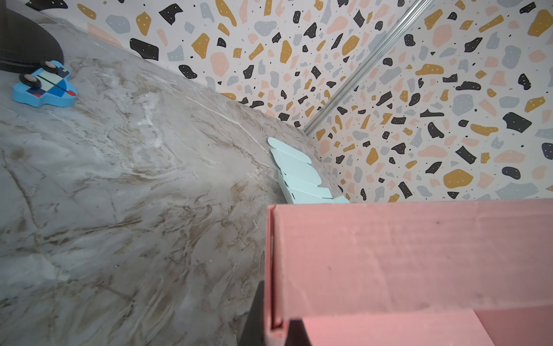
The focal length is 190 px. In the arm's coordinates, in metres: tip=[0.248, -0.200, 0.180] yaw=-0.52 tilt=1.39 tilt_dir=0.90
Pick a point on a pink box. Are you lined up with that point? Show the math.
Pink box: at (384, 273)
Going straight down, the gripper lands at: (271, 294)
Offset right in the image ≈ -0.002 m
Offset up in the image ≈ -0.012 m (as if seen from straight overhead; perspective puts the point's pixel above the landing spot)
Image right, in the arm's axes = (cos(yaw), sin(yaw)) = (cos(-0.52), sin(-0.52)) = (0.868, -0.497)
Image up, in the arm's axes = (-sin(yaw), cos(yaw)) = (0.497, 0.868)
Move = offset right × image right + offset up × image up = -0.002 × (0.868, -0.497) + (-0.012) × (0.497, 0.868) = (-0.008, -0.009) m
New position = tip + move = (0.248, -0.200) + (-0.008, -0.009) = (0.240, -0.209) m
Distance to move = √((-0.008)² + (-0.009)²) = 0.012 m
Lined up (within 0.02 m)? 0.012 < 0.02, so yes
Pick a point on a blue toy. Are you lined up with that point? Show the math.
Blue toy: at (45, 87)
Going straight down, the gripper lands at: (271, 294)
Offset right in the image ≈ -0.232 m
Offset up in the image ≈ 0.216 m
Image right, in the arm's axes = (cos(yaw), sin(yaw)) = (cos(-0.52), sin(-0.52)) = (0.868, -0.497)
Image up, in the arm's axes = (-sin(yaw), cos(yaw)) = (0.497, 0.868)
Move = offset right × image right + offset up × image up = -0.232 × (0.868, -0.497) + 0.216 × (0.497, 0.868) = (-0.094, 0.303) m
New position = tip + move = (0.248, -0.200) + (-0.094, 0.303) = (0.154, 0.103) m
Distance to move = √((-0.094)² + 0.303²) = 0.317 m
Lined up (within 0.02 m)? 0.317 ≥ 0.02, so no
